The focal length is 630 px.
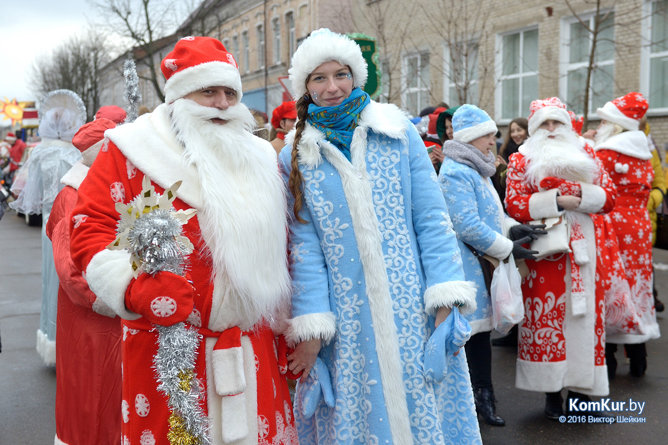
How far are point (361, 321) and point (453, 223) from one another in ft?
5.21

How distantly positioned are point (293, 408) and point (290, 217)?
941 millimetres

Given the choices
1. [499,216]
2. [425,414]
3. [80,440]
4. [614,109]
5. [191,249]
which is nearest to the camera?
[191,249]

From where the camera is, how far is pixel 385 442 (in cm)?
257

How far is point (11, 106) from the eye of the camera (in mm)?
27359

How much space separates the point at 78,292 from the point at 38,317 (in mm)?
5372

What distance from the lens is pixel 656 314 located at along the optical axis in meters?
7.34

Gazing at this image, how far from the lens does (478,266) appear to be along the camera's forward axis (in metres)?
4.20

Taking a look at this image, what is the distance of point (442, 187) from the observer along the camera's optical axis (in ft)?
13.5

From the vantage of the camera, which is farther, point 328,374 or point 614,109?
point 614,109

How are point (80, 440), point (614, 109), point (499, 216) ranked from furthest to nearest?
point (614, 109) → point (499, 216) → point (80, 440)

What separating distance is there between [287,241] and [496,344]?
4.44 meters

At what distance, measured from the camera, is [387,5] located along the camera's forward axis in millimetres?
18062

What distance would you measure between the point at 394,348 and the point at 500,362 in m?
3.68

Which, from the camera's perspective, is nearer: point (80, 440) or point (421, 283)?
point (421, 283)

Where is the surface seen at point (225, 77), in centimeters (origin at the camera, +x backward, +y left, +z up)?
(-256, 44, 59)

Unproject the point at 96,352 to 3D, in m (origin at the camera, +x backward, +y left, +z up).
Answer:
(-3.34, 1.26, -0.69)

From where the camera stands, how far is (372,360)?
8.60 ft

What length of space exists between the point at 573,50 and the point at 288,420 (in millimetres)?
13289

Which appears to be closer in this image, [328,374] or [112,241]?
[112,241]

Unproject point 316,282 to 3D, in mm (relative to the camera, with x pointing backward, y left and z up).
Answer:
(-2652, 74, -254)

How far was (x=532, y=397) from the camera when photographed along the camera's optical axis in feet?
16.4

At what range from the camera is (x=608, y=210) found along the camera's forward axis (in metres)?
4.57
